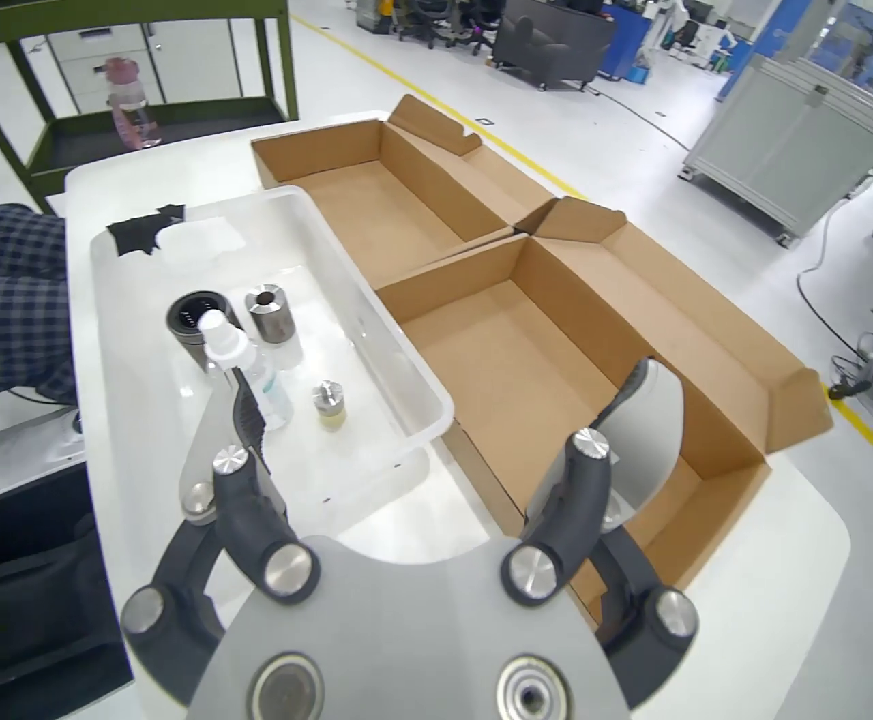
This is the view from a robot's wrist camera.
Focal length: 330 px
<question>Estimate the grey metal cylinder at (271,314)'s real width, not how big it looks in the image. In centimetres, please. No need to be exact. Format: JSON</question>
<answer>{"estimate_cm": 4}</answer>
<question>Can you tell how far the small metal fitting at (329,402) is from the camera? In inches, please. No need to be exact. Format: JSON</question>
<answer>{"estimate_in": 11}</answer>
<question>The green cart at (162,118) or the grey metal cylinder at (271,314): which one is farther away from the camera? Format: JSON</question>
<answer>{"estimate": "green cart"}</answer>
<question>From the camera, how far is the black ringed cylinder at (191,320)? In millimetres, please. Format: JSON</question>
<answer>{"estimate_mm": 290}</answer>
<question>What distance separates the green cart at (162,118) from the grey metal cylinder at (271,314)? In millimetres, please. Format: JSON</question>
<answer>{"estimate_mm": 1102}</answer>
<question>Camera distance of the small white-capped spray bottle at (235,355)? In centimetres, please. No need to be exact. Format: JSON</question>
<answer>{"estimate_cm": 21}</answer>
